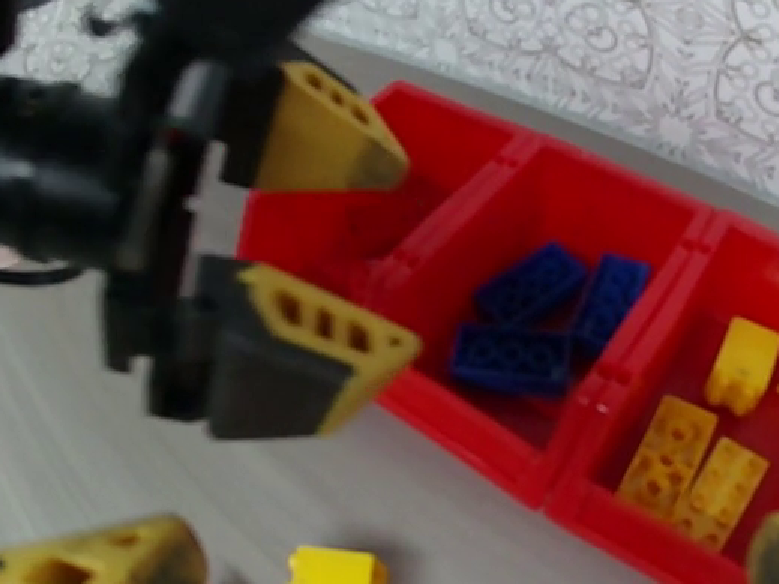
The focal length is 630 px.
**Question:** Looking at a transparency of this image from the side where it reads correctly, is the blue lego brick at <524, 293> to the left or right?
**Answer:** right

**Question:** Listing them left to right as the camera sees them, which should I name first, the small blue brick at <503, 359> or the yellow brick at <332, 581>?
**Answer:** the yellow brick

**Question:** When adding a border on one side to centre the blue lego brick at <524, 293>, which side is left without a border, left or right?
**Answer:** left

